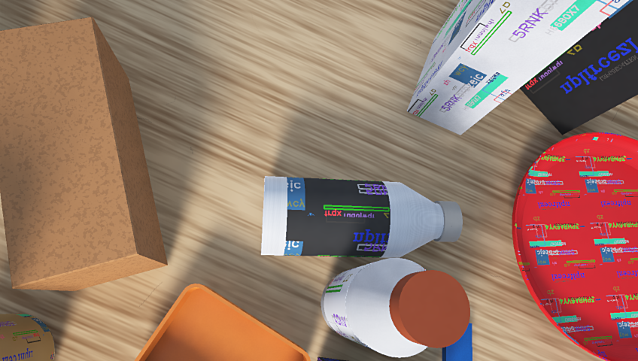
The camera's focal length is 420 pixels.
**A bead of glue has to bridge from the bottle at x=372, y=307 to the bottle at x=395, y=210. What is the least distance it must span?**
8 mm

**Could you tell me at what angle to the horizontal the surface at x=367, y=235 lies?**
34 degrees

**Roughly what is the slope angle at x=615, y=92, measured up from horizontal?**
90 degrees

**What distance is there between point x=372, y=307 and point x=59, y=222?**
171 mm

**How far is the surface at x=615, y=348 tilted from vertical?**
67 degrees

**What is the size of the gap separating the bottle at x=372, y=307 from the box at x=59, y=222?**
113 mm

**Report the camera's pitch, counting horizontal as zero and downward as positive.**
72 degrees

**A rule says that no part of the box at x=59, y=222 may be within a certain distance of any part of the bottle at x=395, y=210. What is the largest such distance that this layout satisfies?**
66 mm

